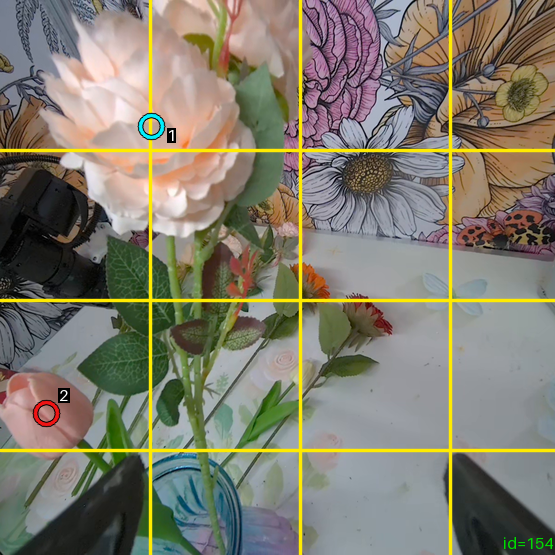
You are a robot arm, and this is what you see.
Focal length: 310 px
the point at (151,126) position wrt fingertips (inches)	left by 1.8, then up by 3.4, then forward by 1.8
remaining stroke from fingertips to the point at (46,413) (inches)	2.0
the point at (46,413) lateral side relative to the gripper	left
